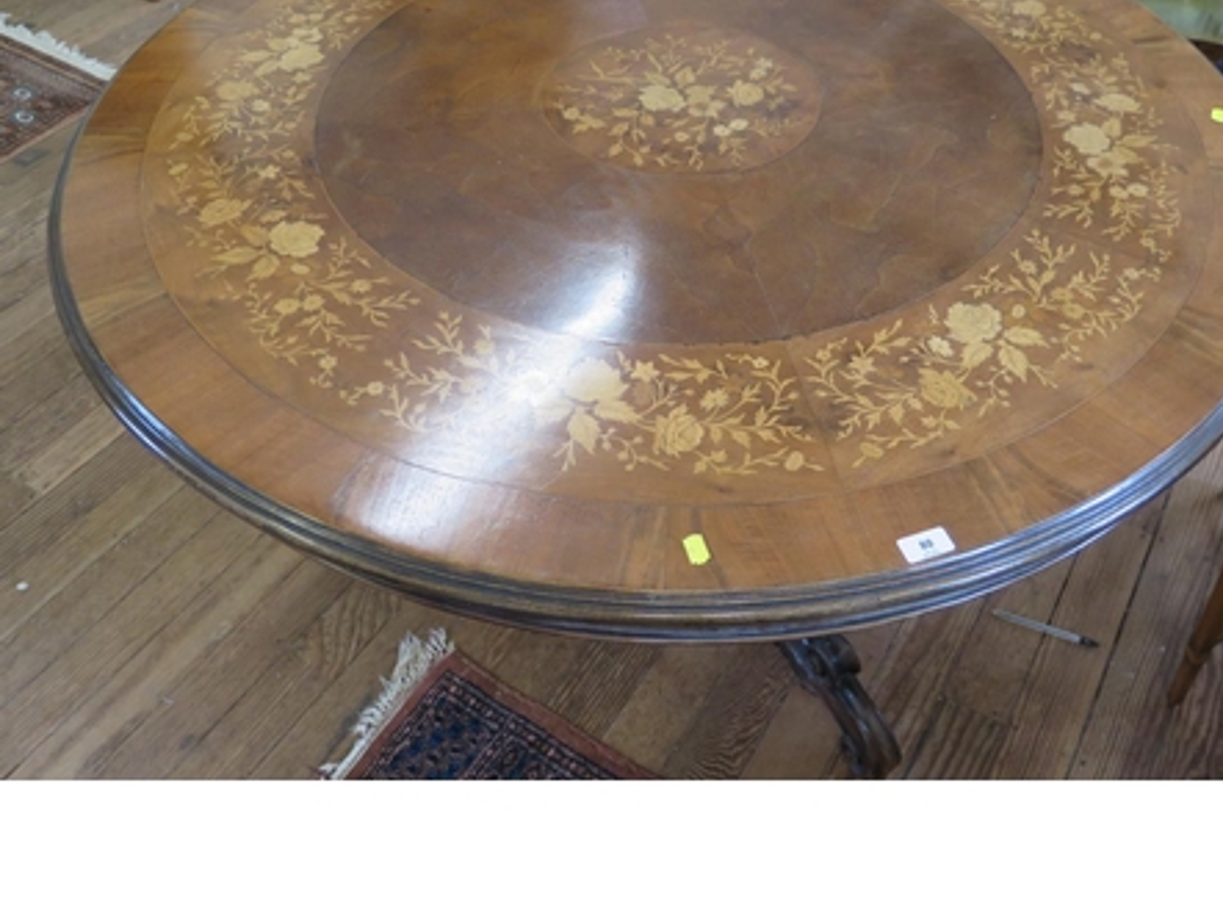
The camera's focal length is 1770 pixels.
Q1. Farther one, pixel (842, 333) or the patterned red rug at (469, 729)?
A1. The patterned red rug at (469, 729) is the farther one.

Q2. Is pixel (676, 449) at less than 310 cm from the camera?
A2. yes

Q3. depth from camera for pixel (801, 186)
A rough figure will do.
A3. 212 cm.

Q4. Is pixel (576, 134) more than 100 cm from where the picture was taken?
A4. yes

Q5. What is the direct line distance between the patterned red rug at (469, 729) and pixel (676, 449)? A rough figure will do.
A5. approx 74 cm

